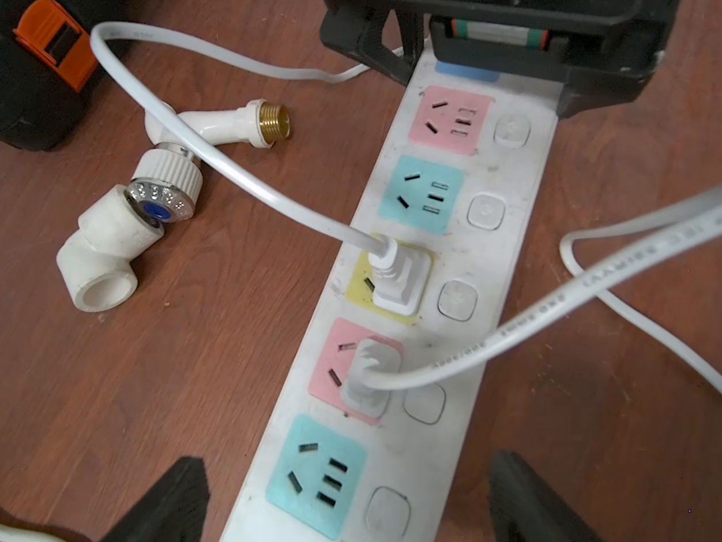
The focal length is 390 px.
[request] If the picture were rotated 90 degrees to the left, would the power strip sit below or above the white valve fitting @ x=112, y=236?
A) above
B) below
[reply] A) above
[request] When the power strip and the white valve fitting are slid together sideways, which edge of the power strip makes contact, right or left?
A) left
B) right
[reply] A) left
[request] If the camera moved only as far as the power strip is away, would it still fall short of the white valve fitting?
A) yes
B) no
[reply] A) yes
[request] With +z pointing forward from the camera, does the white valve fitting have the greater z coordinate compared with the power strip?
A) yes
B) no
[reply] A) yes
